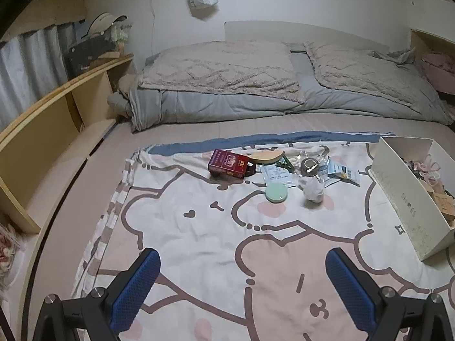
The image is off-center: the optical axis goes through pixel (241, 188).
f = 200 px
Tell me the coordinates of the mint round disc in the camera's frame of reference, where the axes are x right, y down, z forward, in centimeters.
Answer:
(7.7, -0.3, 43.0)
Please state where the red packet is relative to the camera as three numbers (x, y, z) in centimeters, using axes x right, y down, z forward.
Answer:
(-2.7, -7.2, 45.8)
